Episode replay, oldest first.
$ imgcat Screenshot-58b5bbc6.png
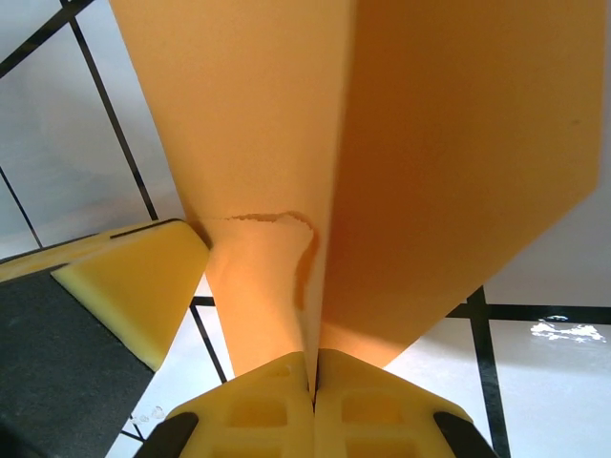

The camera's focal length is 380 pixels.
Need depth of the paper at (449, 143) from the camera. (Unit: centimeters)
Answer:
7.2 centimetres.
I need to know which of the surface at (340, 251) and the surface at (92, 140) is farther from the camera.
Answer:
The surface at (92, 140).
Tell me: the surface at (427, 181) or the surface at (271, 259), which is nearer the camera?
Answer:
The surface at (427, 181).
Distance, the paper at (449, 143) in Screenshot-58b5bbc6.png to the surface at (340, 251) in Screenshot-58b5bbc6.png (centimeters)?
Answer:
3.6 centimetres.
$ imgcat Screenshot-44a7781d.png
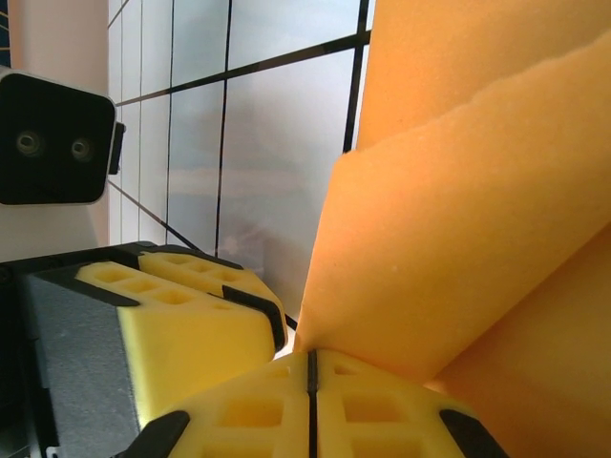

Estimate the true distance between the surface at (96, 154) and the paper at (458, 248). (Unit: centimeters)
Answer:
13.7 centimetres.
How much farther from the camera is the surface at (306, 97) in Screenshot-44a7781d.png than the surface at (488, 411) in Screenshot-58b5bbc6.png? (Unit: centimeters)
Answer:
4.1 centimetres.
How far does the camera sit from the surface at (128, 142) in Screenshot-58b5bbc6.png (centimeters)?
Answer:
12.3 centimetres.
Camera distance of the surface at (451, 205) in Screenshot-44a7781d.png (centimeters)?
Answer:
7.1 centimetres.
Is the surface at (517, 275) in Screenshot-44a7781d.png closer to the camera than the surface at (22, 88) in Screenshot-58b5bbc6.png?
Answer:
Yes.
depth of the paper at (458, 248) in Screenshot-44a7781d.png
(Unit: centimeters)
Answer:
7.2 centimetres.
